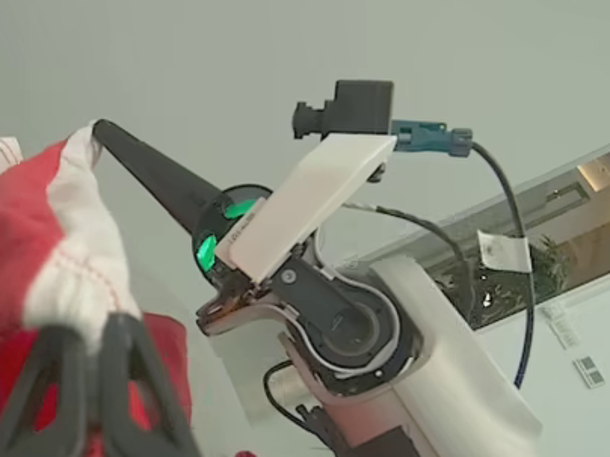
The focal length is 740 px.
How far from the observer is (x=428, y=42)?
957 mm

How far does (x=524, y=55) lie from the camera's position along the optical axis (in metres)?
1.05

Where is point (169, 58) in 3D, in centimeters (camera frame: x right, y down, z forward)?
(-14.2, -18.5, 80.4)

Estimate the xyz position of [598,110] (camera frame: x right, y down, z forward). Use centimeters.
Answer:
(39.5, -16.1, 121.9)

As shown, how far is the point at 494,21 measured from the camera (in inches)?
38.44

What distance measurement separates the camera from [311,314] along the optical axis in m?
0.38

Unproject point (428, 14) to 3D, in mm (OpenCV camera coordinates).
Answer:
(127, -236, 916)

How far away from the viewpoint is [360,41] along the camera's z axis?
909 mm

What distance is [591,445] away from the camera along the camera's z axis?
147.11 inches

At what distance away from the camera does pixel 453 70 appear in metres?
1.02

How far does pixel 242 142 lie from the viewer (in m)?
0.96

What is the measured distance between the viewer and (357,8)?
0.87m
